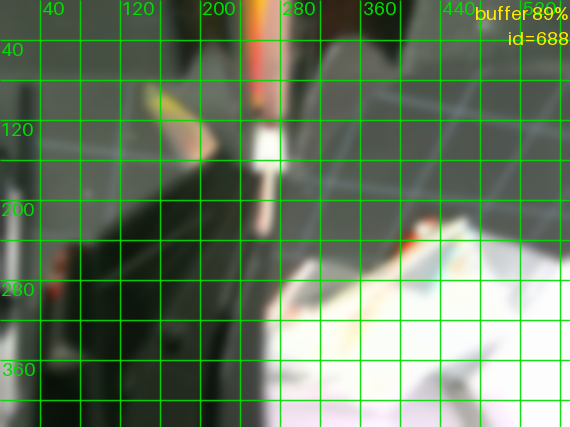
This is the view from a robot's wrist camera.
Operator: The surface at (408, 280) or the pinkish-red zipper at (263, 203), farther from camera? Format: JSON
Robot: {"result": "surface at (408, 280)"}
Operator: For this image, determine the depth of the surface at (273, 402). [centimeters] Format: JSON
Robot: {"result_cm": 79.5}
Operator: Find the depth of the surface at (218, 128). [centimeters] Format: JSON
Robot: {"result_cm": 10.7}
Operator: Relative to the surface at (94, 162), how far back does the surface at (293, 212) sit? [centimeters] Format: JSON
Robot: {"result_cm": 9.8}
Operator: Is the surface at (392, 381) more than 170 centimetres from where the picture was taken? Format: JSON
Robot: {"result": false}
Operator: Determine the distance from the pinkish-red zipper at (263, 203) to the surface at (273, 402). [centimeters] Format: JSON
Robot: {"result_cm": 69.9}
